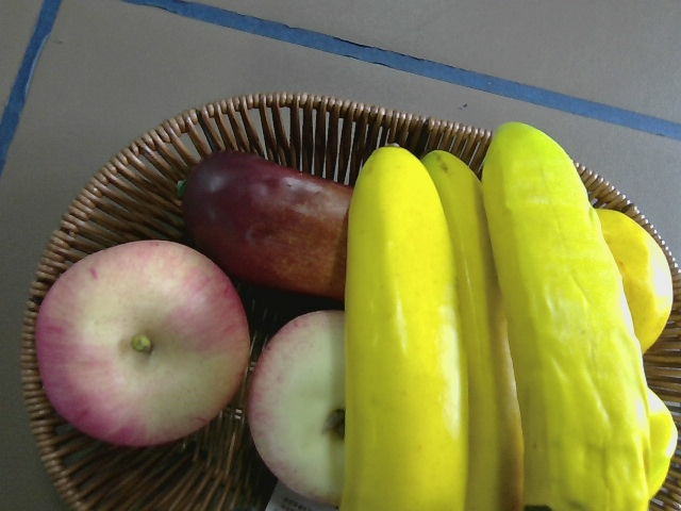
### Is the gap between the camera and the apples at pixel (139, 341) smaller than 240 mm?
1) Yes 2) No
1) Yes

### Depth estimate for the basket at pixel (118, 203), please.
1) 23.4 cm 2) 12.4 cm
1) 23.4 cm

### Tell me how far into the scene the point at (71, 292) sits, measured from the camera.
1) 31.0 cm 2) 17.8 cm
2) 17.8 cm

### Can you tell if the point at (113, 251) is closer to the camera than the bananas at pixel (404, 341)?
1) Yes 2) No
2) No

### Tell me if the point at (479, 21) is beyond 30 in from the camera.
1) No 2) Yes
1) No

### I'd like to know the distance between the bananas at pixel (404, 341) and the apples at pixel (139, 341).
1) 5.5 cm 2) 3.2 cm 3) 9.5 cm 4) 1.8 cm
3) 9.5 cm

